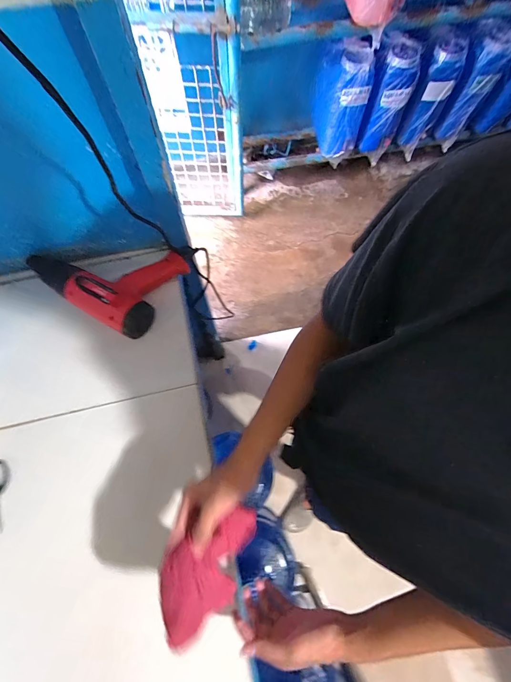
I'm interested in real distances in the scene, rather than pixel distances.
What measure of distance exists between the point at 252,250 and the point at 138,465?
131.6 centimetres

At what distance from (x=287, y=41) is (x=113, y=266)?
1105 mm

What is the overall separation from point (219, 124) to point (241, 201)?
1.339 feet

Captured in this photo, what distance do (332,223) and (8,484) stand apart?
5.428 ft

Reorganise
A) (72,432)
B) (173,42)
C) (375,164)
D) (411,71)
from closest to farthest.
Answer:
1. (72,432)
2. (173,42)
3. (411,71)
4. (375,164)

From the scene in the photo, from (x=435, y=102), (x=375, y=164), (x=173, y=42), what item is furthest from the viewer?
(x=375, y=164)

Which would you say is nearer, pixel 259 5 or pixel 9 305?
pixel 9 305

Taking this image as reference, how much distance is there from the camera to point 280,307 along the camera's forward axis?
1.569 m

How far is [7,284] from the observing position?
616 mm

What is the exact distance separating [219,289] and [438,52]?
126.7cm

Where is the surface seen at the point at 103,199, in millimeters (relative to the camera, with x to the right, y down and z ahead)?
(-253, -236, 529)

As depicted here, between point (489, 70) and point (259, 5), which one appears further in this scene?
point (489, 70)

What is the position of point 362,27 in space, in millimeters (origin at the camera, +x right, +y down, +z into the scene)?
(381, -1115, 1135)

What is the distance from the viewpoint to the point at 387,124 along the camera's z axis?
4.729ft

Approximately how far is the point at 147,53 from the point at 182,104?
0.573 ft

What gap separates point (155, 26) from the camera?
93.0cm

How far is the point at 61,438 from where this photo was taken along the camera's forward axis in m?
0.547

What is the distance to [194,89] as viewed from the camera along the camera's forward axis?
1.103 m

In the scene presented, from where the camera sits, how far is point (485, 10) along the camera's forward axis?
3.571 feet

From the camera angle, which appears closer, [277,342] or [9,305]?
[9,305]

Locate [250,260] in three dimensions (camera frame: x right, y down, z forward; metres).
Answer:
(-0.023, -0.412, 1.625)

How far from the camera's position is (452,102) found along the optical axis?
138.5 centimetres

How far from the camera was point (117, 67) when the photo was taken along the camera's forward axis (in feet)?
1.128
